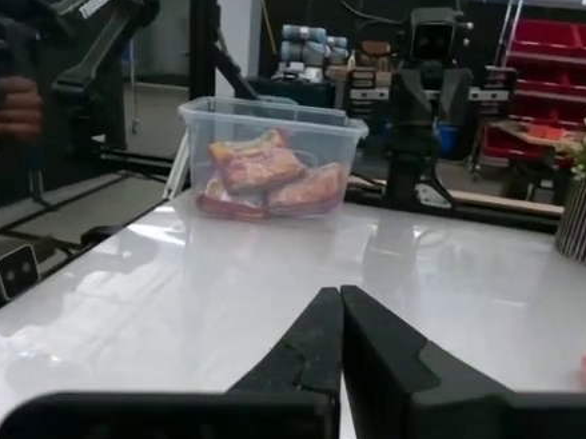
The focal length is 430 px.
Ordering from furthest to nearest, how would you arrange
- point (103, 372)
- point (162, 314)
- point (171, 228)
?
point (171, 228), point (162, 314), point (103, 372)

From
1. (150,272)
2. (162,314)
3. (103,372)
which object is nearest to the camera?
(103,372)

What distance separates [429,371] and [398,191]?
677 mm

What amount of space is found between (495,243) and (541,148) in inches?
109.98

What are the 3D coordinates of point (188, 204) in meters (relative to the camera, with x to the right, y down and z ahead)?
(-0.158, -0.022, 0.656)

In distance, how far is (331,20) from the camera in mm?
3524

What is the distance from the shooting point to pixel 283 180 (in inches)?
23.21

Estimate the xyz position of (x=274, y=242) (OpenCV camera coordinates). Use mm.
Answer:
(-24, 30, 558)

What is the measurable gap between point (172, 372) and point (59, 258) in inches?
8.62

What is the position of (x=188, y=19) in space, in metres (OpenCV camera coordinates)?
(-0.167, -0.320, 0.697)

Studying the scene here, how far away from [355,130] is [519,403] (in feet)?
1.703

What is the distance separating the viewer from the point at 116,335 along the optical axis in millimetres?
355

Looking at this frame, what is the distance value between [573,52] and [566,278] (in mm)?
3666

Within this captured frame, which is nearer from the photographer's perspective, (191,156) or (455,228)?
(191,156)

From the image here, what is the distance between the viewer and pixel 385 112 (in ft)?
1.631

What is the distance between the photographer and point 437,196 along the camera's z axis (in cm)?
73.4

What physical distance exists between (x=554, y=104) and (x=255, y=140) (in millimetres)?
3741

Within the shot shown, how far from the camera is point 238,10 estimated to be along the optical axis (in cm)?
386.1

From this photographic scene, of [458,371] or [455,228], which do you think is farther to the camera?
[455,228]

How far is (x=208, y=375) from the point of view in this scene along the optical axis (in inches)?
12.72

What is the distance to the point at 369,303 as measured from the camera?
94 millimetres

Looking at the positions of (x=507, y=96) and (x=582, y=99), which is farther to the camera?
(x=582, y=99)

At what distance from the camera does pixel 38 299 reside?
0.390m
